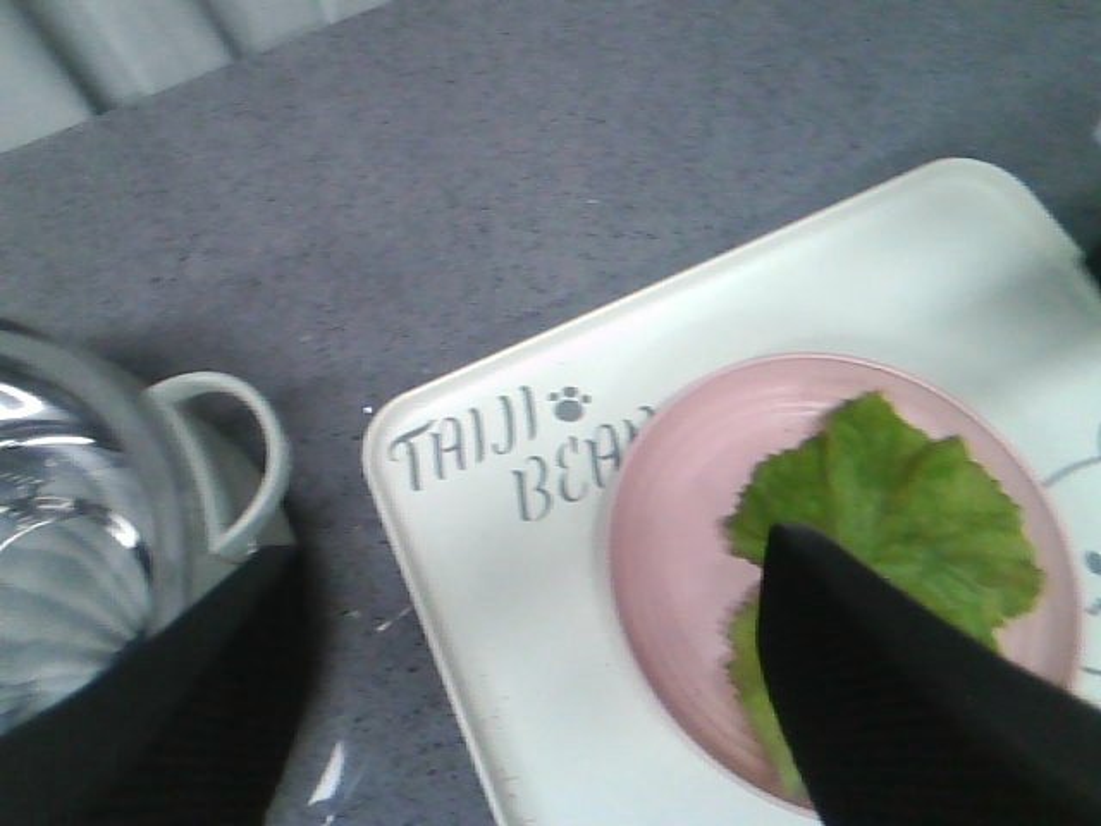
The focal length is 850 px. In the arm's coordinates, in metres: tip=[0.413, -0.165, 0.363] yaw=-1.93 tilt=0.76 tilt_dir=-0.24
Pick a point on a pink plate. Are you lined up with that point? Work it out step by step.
Pink plate: pixel (678, 584)
Going straight down, the gripper lands at: (581, 679)
Gap right in the picture ≈ 0.046 m
Gap up in the picture ≈ 0.042 m
Picture right, in the arm's axes = (cos(yaw), sin(yaw)) = (cos(-1.93), sin(-1.93)) = (-0.352, -0.936)
Picture up, in the arm's axes = (-sin(yaw), cos(yaw)) = (0.936, -0.352)
Move = gap right * picture right + gap up * picture up = 0.046 * (-0.352, -0.936) + 0.042 * (0.936, -0.352) = (0.023, -0.058) m
Goal = tip + move = (0.413, -0.165) + (0.023, -0.058) = (0.436, -0.223) m
Length of the move = sqrt(0.023^2 + (-0.058)^2) = 0.062 m
Lined up (within 0.02 m)? 0.062 >= 0.02, so no
